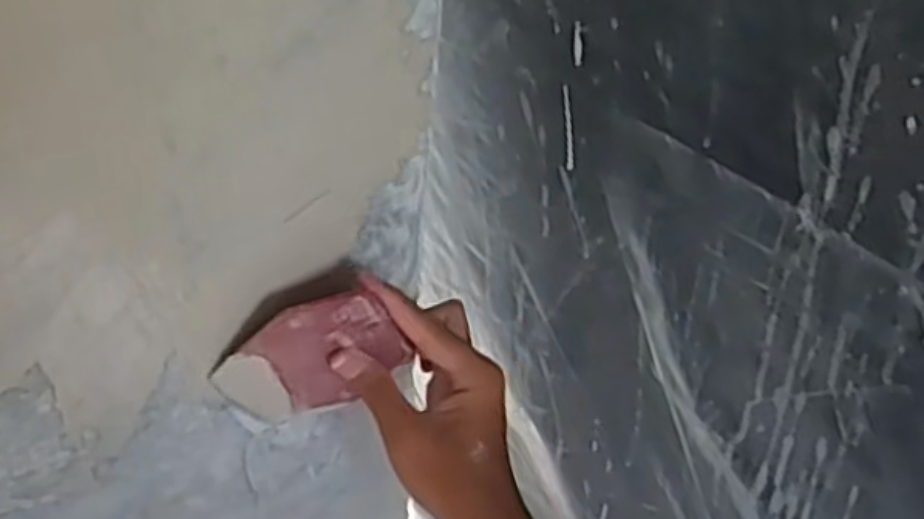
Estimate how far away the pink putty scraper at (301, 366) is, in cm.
48.4
